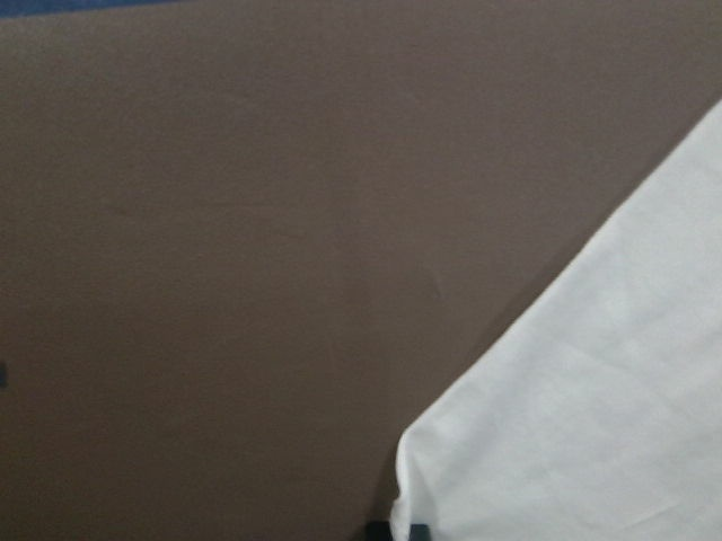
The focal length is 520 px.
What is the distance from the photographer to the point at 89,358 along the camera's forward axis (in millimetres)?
147

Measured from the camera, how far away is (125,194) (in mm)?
143

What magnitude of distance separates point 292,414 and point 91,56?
4.37 inches

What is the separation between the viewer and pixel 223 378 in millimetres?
148

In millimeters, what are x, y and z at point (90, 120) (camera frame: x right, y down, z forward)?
(-72, -41, 140)

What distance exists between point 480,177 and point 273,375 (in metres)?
0.080

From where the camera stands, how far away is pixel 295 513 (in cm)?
15.3

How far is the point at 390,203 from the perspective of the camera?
14.3 cm

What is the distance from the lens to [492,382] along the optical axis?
149mm

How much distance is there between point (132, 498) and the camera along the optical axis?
0.152m

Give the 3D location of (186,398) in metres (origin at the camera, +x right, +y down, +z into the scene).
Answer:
(-0.050, 0.036, 0.149)

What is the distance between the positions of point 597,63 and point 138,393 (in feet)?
0.510

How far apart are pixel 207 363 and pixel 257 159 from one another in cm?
5.9

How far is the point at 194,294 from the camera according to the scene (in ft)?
0.478

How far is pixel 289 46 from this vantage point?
0.455 feet

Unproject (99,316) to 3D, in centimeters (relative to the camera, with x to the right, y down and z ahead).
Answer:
(-7.3, 1.2, 14.6)

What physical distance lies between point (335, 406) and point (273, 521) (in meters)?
0.039

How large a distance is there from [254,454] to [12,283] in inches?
3.25
